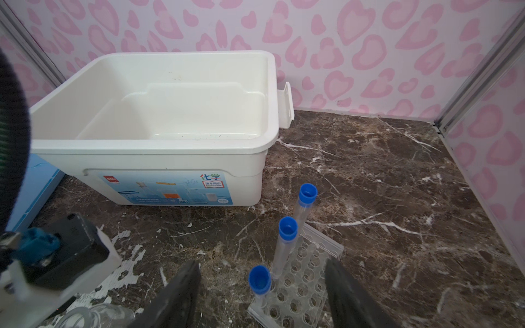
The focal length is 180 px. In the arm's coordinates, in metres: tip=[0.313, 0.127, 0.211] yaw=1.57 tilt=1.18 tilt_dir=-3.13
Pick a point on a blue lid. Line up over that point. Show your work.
Blue lid: pixel (259, 280)
Spot straight below the gripper: (261, 285)
Error right in the picture ≈ -0.001 m
Error up in the picture ≈ 0.003 m
Picture right, in the arm's axes = (cos(yaw), sin(yaw)) = (cos(1.57), sin(1.57)) = (0.001, 1.000)
Picture up, in the arm's axes = (-sin(yaw), cos(yaw)) = (-1.000, 0.001)
Move = error right × picture right + error up × picture up = -0.001 × (0.001, 1.000) + 0.003 × (-1.000, 0.001) = (-0.003, -0.001) m
Goal = tip + move = (0.313, 0.127) + (-0.003, -0.001) = (0.310, 0.126) m
Length of the move = √((-0.003)² + (-0.001)²) = 0.003 m
Lined up to begin with (within 0.02 m)? 0.003 < 0.02, so yes
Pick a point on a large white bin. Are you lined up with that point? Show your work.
Large white bin: pixel (161, 126)
Spot straight below the gripper: (261, 285)
Error right in the picture ≈ -0.239 m
Error up in the picture ≈ 0.330 m
Picture right, in the arm's axes = (cos(yaw), sin(yaw)) = (cos(1.57), sin(1.57)) = (0.001, 1.000)
Picture up, in the arm's axes = (-sin(yaw), cos(yaw)) = (-1.000, 0.001)
Move = error right × picture right + error up × picture up = -0.239 × (0.001, 1.000) + 0.330 × (-1.000, 0.001) = (-0.330, -0.239) m
Goal = tip + move = (0.313, 0.127) + (-0.330, -0.239) = (-0.017, -0.112) m
Length of the move = √((-0.330)² + (-0.239)²) = 0.407 m
Lined up (within 0.02 m)? 0.407 ≥ 0.02, so no
